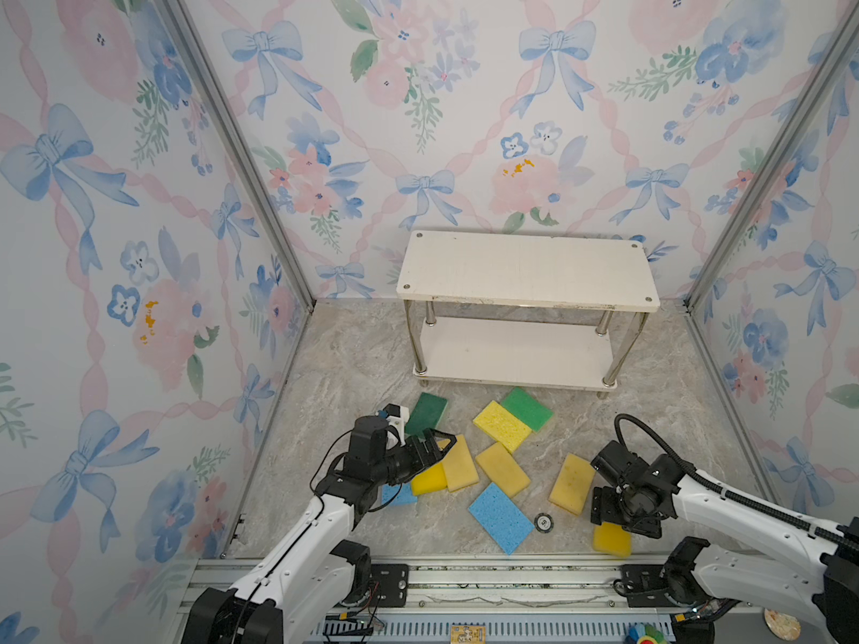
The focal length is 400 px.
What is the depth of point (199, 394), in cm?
77.2
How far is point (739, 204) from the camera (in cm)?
100.6
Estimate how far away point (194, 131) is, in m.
0.774
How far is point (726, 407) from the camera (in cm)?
102.5
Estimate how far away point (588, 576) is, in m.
0.774
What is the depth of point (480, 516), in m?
0.821
